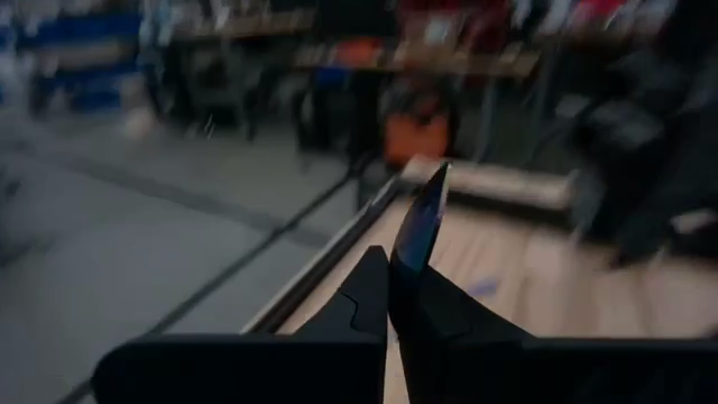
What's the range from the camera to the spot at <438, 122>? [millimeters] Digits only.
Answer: 2590
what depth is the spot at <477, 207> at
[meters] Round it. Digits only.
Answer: 0.66
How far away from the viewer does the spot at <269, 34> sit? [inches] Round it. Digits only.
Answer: 143
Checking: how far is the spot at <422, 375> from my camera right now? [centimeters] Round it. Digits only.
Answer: 7
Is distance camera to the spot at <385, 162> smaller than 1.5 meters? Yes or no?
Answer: No
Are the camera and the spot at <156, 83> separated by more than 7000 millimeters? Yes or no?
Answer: No
